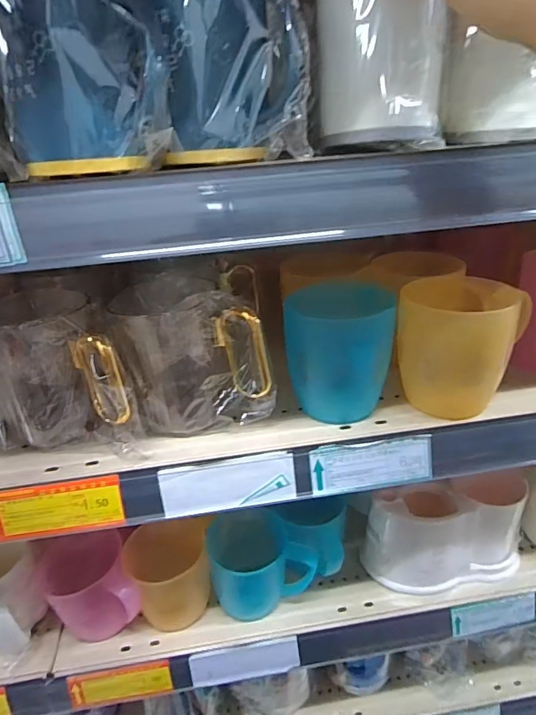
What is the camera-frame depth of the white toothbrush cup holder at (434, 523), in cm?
49.4
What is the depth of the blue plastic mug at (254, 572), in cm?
49.1
